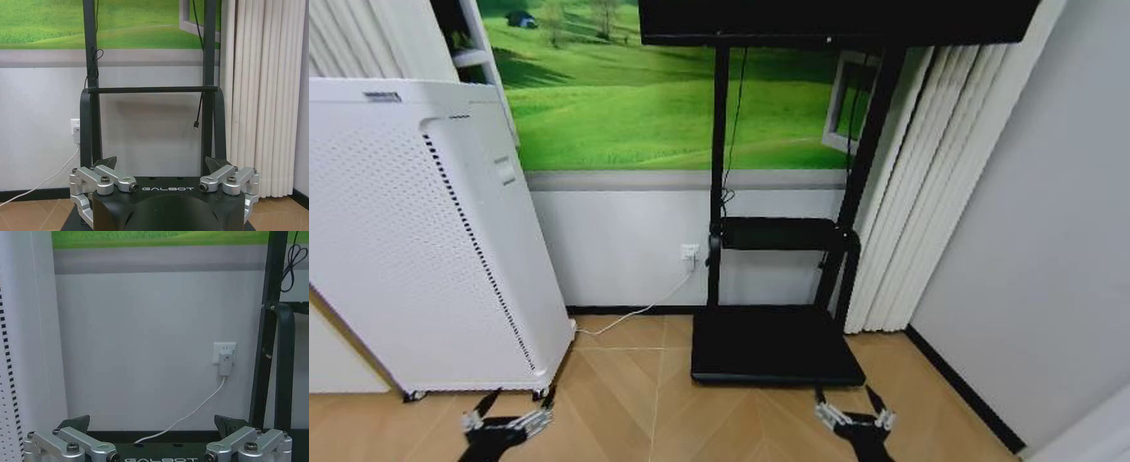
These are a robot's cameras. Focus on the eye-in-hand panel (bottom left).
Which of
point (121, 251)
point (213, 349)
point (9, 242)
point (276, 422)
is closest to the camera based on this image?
point (9, 242)

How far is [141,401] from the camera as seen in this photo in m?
1.052

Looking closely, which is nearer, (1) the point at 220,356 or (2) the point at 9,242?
(2) the point at 9,242

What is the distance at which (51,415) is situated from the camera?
2.239 ft

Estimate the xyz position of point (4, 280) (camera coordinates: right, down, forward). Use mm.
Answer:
(-281, -124, 487)

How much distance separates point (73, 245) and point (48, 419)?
23.37 inches

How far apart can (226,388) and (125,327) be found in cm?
45.9

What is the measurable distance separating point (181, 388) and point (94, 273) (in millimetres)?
538

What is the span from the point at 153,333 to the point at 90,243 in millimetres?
380

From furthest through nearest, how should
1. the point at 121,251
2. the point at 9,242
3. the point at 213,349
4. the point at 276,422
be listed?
1. the point at 213,349
2. the point at 121,251
3. the point at 276,422
4. the point at 9,242

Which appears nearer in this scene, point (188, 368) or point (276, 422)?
point (276, 422)

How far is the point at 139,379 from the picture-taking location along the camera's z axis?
1031 mm

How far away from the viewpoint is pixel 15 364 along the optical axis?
523mm

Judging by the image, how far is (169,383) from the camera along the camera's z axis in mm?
1040

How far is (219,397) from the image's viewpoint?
105.9 cm

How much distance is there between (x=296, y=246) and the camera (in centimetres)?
94.7

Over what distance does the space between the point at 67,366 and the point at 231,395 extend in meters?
0.651

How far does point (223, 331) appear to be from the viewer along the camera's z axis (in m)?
1.002

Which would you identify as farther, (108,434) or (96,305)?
(108,434)

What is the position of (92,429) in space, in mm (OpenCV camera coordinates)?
(-256, 343, 1069)

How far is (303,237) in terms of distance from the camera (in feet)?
3.087

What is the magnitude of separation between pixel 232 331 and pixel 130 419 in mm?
527

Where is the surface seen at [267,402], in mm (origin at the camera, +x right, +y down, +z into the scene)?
(448, 223, 1066)
